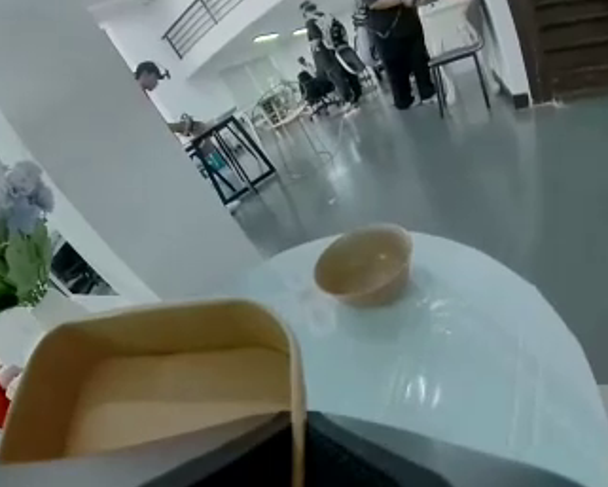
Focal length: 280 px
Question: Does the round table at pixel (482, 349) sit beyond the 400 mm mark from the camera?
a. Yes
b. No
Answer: b

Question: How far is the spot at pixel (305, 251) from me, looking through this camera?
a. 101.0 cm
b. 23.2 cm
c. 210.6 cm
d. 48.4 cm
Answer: d

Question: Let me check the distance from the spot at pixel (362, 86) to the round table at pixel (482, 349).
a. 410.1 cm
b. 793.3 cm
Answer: a

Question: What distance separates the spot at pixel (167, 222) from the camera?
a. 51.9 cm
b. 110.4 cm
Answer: a

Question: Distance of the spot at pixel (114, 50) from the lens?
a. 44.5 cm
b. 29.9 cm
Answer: a

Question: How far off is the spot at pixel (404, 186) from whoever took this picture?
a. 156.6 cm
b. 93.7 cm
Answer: a

